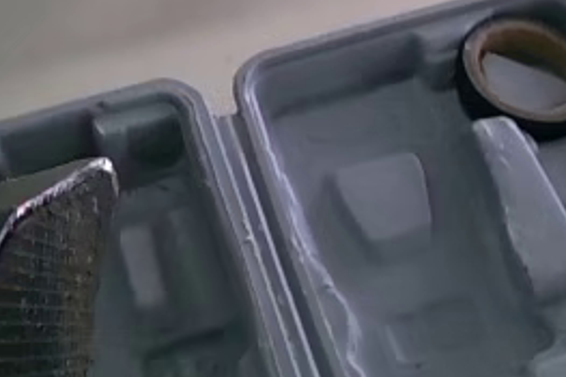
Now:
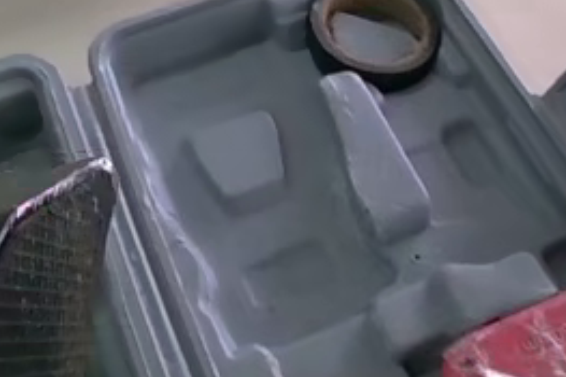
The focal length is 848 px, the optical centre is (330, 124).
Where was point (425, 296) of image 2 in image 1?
out of view
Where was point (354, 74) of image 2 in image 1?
[508, 120]
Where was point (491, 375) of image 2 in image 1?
out of view
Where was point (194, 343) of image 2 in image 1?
out of view
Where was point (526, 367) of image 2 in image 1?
out of view
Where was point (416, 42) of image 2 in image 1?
out of view
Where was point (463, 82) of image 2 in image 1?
out of view
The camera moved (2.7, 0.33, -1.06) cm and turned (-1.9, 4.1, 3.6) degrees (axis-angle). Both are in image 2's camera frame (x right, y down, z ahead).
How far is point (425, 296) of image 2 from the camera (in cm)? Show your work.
In image 1: out of view, so can't triangulate
Depth ≈ 22.7 cm
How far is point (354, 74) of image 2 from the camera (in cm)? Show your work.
In image 1: (508, 120)
Lens distortion: small
With the camera's turn undone = (508, 120) rotated by (1.9, -4.1, -3.6) degrees = (444, 83)
Parallax in x = 444 - 354 = 90 px
Pixels from centre = 444 - 330 = 114 px
Depth = (focal length · move right - pixels from centre · move ahead) / parallax = (848 · 2.7 - 114 · (-1.06)) / 90 = (2289.6 - (-120.84)) / 90 = 2410.44 / 90 = 26.8 cm
